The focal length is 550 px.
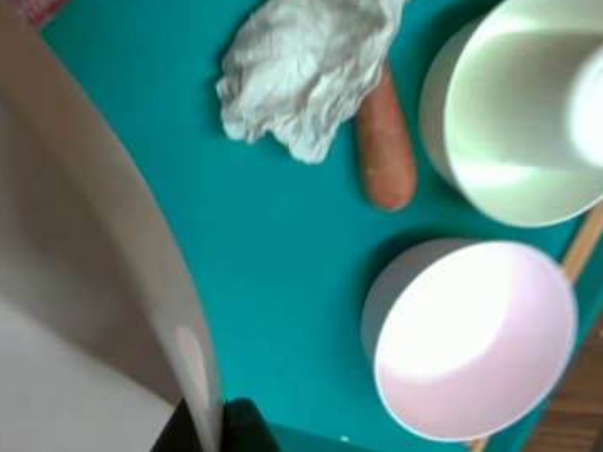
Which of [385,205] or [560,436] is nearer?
[385,205]

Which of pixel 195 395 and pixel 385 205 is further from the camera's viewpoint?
pixel 385 205

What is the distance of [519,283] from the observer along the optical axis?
0.343 m

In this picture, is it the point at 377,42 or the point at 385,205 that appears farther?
the point at 385,205

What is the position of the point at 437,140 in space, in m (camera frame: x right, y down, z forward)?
(0.067, -0.043, 0.289)

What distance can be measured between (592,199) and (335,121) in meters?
0.145

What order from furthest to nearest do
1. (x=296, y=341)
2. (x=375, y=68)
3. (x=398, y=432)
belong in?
1. (x=398, y=432)
2. (x=296, y=341)
3. (x=375, y=68)

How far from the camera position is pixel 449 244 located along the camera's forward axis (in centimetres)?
31.3

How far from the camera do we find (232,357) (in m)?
0.320

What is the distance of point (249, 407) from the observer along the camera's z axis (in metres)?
0.087

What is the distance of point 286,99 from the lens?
0.257 m

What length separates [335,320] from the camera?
13.17 inches

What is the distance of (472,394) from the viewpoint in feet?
1.158

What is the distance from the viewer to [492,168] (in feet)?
0.933

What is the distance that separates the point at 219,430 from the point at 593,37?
244 mm

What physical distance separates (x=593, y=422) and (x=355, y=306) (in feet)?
0.717

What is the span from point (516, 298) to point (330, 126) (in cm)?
16.9

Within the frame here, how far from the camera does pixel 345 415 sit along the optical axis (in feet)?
1.171

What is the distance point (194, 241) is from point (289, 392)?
116 millimetres

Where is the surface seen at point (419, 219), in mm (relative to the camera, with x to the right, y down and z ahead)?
(67, -4, 334)

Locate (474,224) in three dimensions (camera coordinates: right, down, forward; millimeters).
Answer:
(102, -1, 347)

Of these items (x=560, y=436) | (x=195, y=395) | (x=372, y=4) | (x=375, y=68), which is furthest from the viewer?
(x=560, y=436)

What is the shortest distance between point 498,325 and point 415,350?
0.183ft
